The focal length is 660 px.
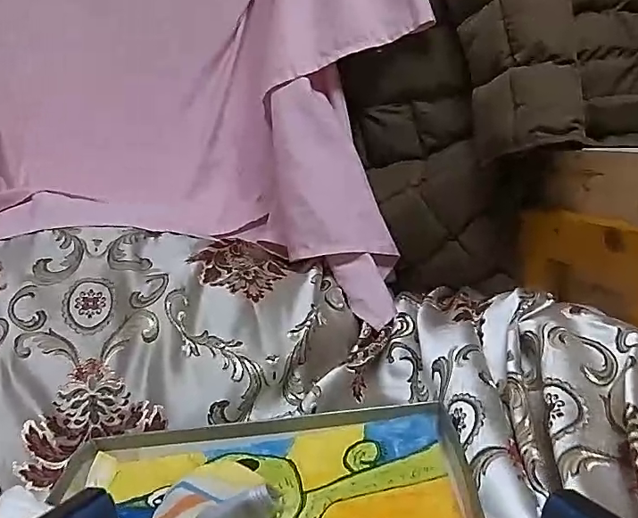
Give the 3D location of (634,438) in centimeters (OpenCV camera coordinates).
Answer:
(20.6, 11.2, 38.4)

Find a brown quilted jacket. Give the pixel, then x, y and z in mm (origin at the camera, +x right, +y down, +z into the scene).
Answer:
(519, 28), at (218, -259, 679)

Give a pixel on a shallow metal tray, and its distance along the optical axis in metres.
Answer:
(466, 492), 0.473 metres

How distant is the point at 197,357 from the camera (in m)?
0.666

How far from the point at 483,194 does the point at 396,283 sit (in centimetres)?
16.2

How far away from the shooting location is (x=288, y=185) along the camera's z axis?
84.3 cm

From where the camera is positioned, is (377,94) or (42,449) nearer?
(42,449)

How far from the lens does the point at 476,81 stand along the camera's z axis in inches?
29.33

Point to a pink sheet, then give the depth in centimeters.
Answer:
(73,55), 102.2 centimeters

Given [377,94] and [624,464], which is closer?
[624,464]

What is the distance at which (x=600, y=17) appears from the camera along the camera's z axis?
77.9 centimetres

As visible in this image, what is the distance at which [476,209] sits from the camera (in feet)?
2.590

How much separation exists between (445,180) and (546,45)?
0.704 ft

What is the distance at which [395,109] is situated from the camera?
86.4cm

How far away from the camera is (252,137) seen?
3.468ft

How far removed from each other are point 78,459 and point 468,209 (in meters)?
0.526

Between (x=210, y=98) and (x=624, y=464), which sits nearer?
(x=624, y=464)

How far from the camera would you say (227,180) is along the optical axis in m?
1.074

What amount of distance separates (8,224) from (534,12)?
27.59 inches

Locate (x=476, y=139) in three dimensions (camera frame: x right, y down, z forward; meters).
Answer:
(0.180, -0.140, 0.741)
